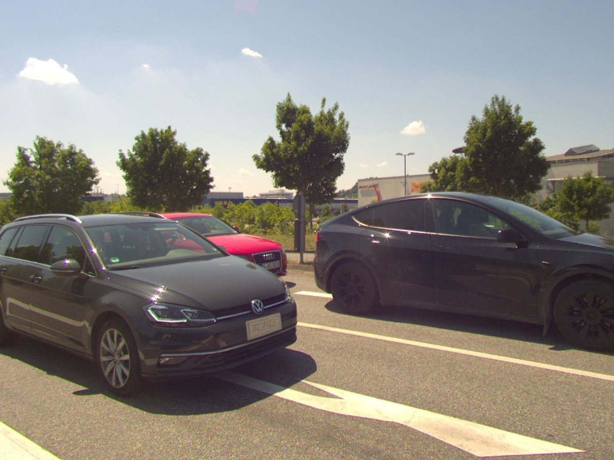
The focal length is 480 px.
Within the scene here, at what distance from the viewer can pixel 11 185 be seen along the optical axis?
39973mm

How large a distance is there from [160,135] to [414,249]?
34255mm

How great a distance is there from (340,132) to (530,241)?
24.9 meters

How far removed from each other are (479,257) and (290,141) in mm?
22733

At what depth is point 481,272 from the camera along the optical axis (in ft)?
18.0

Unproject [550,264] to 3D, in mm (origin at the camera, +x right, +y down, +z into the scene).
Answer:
(2523, 353, 4921)

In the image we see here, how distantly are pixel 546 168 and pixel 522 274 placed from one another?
83.3ft

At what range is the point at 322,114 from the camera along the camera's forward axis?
29.0 m

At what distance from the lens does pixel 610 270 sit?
4.61 meters

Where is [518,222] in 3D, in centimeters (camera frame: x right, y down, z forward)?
(239, -8, 535)

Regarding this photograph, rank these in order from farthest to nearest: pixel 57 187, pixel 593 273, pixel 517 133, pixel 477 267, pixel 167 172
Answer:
pixel 57 187
pixel 167 172
pixel 517 133
pixel 477 267
pixel 593 273

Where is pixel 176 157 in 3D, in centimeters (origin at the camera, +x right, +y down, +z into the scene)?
(-990, -538, 3654)

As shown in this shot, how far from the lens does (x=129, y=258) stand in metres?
5.66

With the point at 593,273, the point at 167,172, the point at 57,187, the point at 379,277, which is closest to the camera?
the point at 593,273

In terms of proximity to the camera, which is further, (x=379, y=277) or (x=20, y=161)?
(x=20, y=161)

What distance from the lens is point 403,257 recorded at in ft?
19.7

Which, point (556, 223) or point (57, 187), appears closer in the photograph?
point (556, 223)

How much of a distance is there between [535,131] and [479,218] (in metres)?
24.6

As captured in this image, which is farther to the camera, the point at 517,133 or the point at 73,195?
the point at 73,195

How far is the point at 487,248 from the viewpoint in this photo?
545cm

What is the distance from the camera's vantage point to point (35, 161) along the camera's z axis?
41.3 metres

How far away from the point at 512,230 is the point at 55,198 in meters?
42.8

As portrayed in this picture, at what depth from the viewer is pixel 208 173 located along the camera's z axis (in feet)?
128
